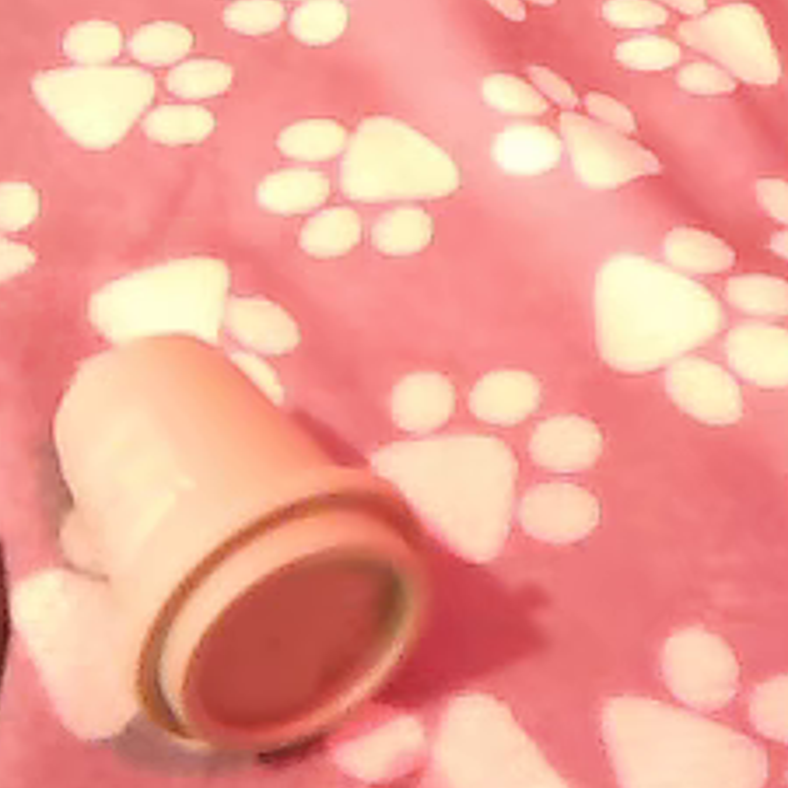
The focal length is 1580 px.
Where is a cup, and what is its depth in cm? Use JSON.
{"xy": [271, 576], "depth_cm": 16.4}
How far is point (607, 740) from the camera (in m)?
0.189
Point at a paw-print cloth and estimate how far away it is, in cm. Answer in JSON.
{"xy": [712, 155], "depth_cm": 26.4}
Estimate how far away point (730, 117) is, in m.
0.271
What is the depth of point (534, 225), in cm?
24.5
